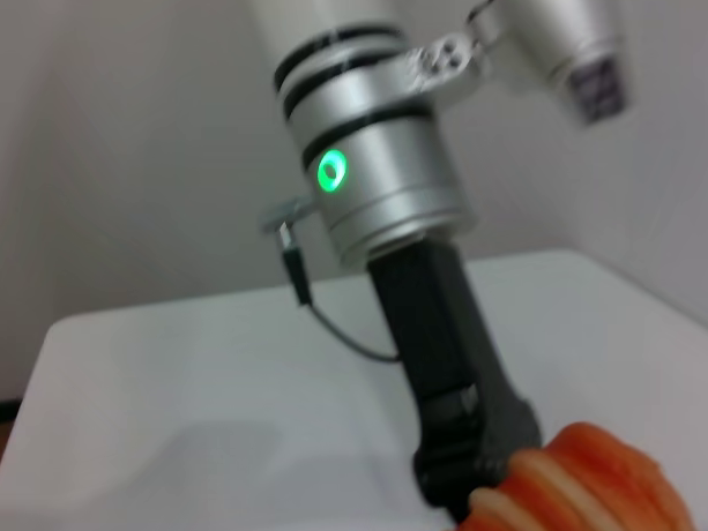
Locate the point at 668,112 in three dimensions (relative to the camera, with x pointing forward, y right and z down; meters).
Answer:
(0.600, 0.267, -0.130)

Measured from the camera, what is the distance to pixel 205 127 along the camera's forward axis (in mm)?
1009

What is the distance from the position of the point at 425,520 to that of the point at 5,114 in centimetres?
94.8

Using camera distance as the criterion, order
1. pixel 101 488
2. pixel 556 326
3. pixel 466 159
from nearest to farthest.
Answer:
pixel 101 488, pixel 556 326, pixel 466 159

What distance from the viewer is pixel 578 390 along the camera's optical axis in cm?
55.6

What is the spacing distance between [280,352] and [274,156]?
43.2 cm

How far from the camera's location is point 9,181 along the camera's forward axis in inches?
44.91

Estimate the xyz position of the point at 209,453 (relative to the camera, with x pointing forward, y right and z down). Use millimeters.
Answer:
(498, -102, 133)

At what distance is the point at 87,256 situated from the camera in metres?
1.181

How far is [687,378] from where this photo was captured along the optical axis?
56.9 cm

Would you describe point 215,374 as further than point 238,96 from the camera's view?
No

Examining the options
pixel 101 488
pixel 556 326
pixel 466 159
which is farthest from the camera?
pixel 466 159

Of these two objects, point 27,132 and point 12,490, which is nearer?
point 12,490

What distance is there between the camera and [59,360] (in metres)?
0.636

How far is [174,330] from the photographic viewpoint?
68.1cm

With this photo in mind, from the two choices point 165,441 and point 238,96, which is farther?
point 238,96

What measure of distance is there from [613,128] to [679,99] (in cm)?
8.6

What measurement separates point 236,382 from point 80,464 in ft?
0.450

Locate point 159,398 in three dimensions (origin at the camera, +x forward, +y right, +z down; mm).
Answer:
(569, -157, 108)

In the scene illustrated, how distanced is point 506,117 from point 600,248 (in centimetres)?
19.5

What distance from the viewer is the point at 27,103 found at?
105.8 cm

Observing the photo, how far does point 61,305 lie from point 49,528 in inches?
34.90

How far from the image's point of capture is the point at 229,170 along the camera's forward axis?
3.375 ft
